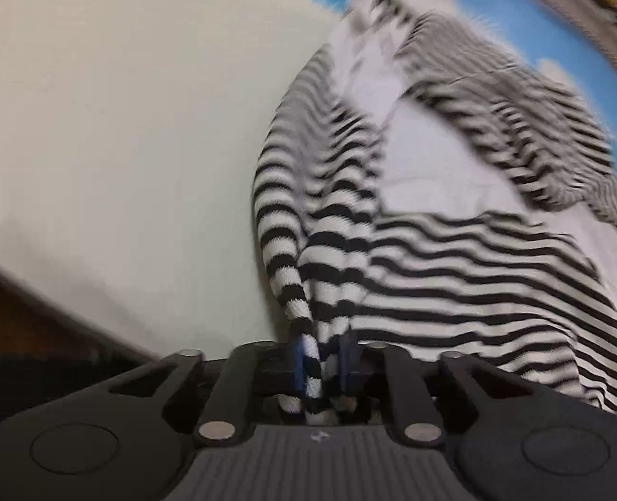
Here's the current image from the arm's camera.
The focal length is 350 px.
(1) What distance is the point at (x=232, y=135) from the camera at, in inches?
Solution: 10 inches
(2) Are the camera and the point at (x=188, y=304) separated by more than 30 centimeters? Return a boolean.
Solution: False
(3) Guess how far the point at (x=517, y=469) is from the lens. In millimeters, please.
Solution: 43 millimeters
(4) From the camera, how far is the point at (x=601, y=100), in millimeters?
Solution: 553 millimeters
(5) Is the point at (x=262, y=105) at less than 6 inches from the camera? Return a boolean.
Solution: False
